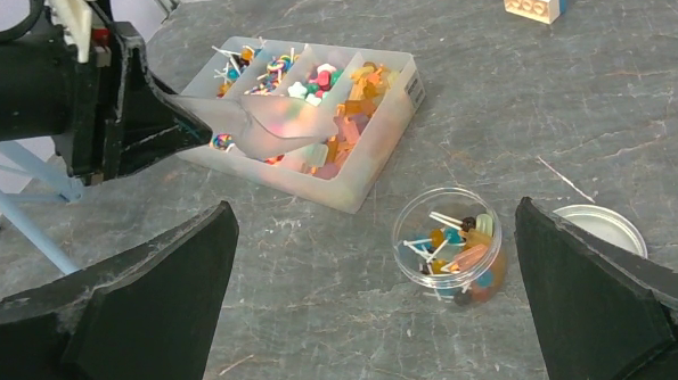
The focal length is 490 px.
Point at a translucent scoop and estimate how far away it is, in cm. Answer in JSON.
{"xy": [272, 124], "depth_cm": 40.1}
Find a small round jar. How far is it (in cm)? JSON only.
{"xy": [467, 287], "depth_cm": 37.5}
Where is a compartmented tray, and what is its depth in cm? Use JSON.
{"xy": [340, 192], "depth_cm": 45.8}
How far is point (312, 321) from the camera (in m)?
0.424
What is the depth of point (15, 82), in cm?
24.4
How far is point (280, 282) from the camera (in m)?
0.460
